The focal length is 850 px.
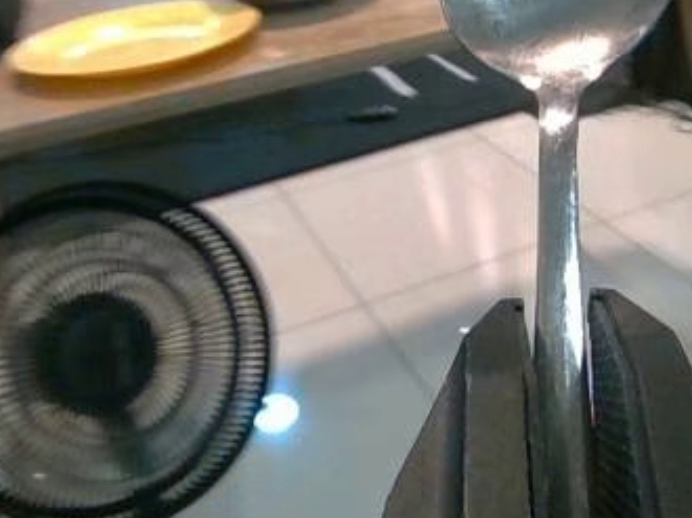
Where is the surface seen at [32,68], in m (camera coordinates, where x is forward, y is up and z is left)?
(0.685, 0.149, 0.240)

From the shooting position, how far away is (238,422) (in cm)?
78.1

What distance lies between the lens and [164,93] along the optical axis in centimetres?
61.4

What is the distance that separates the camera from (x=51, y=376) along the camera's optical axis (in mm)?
722

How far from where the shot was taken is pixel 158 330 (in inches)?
29.75

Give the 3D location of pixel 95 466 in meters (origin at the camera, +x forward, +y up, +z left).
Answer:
(0.728, -0.166, 0.199)

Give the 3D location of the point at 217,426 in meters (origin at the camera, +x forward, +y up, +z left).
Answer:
(0.774, -0.145, 0.110)

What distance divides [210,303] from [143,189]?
0.375 feet

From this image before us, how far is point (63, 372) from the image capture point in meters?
0.724

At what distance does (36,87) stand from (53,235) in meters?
0.127

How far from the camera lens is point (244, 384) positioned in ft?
2.585

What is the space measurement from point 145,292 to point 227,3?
26.4 centimetres

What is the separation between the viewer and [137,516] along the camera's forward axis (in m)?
0.744

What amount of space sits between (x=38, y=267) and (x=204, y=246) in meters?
0.133

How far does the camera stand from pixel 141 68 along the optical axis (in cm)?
64.6

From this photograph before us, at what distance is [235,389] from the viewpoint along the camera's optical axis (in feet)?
2.577
